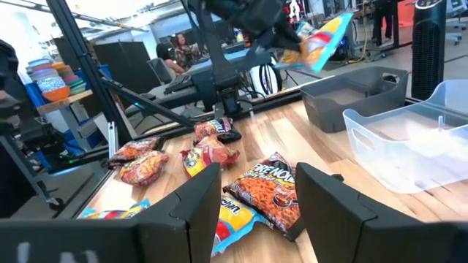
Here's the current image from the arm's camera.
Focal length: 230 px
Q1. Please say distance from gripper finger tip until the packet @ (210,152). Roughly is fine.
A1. 38 cm

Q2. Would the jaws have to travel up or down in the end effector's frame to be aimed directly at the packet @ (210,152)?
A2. down

